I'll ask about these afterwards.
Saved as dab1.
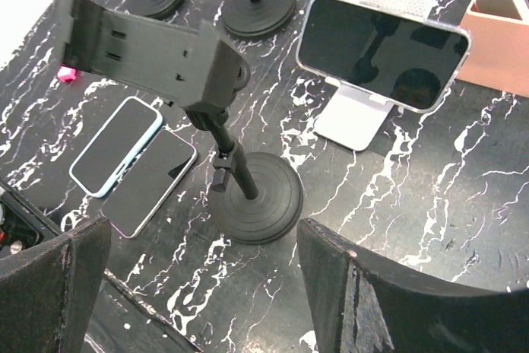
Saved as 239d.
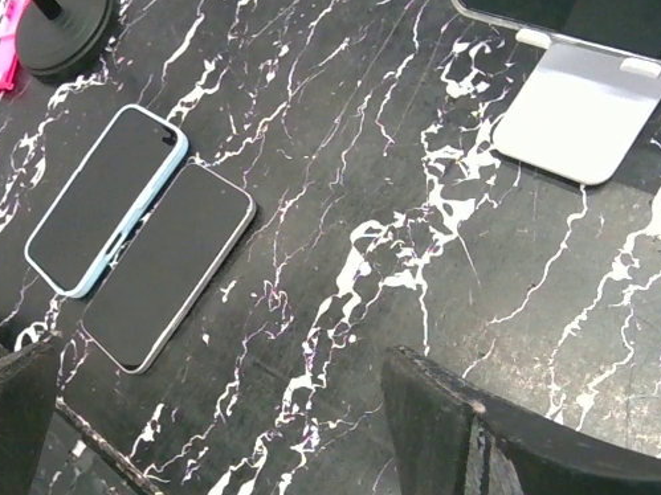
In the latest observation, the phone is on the left.
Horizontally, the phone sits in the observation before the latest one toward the left.
